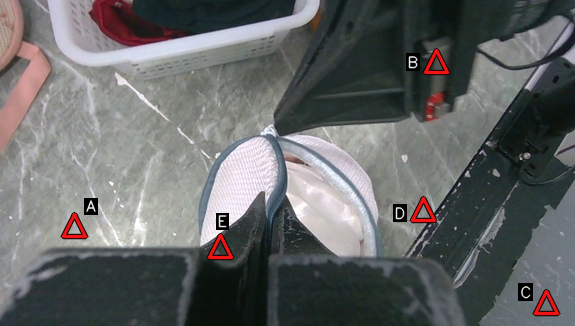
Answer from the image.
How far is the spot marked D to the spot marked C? about 18.3 cm
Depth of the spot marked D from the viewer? about 37.3 cm
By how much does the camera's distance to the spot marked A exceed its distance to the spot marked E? about 24.8 cm
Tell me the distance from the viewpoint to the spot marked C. about 35.6 cm
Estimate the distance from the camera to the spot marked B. about 12.7 cm
